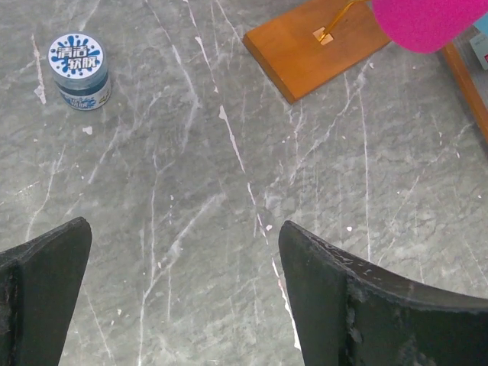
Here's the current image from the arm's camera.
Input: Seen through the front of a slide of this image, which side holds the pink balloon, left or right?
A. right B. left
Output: A. right
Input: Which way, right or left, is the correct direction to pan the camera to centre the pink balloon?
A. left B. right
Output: B. right
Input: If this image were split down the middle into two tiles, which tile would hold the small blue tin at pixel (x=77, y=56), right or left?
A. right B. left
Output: B. left
